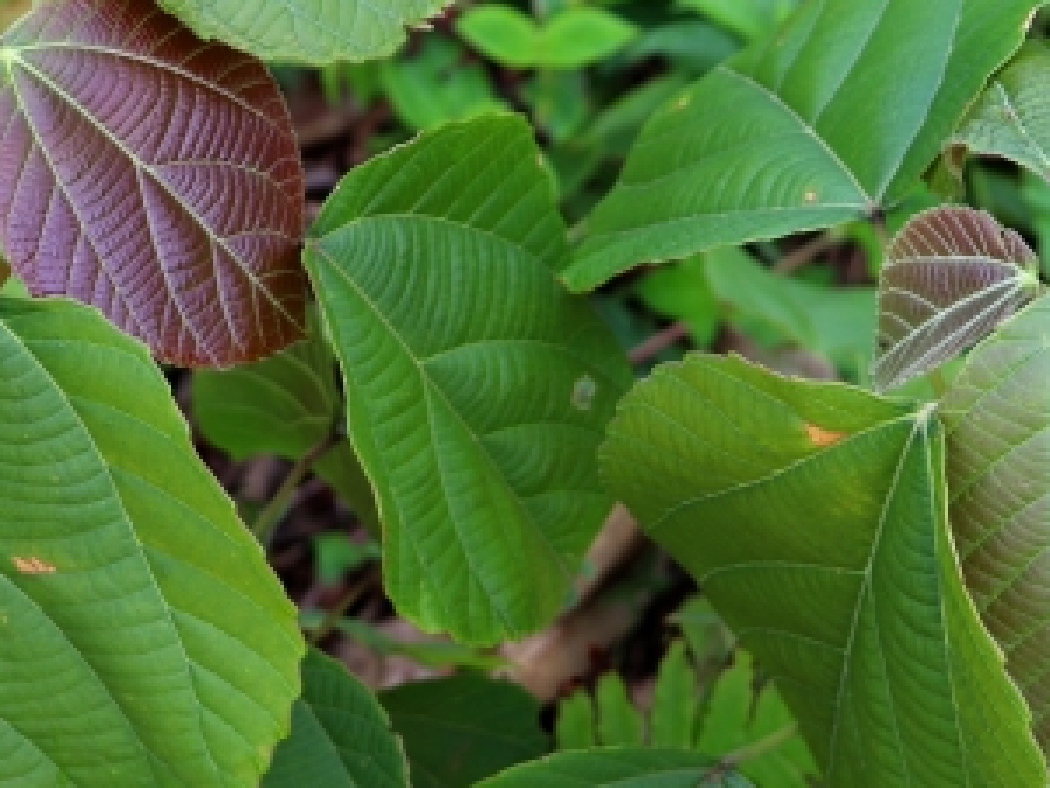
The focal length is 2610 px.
Question: Let me know the depth of the reddish young leaf near (145,180). Roughly is fine. Tell me briefly.
Answer: 533 millimetres from the camera.

Question: How far is it from pixel (131,642) over to the reddish young leaf near (145,180)? Roughly is fine. Tell me briefly.
Answer: ~95 millimetres

Question: I want to know how far pixel (131,642) is from the camera. Roughly is fine. Tell me briefly.
Answer: Somewhere near 541 millimetres.

Question: How far away from the viewer does pixel (26,593) sit? Roughly is fine. Tell me briefly.
Answer: Its depth is about 540 millimetres.

Question: How far away from the viewer does pixel (400,365) sit? Roughly is fine. Tell me briefly.
Answer: Looks like 574 millimetres.

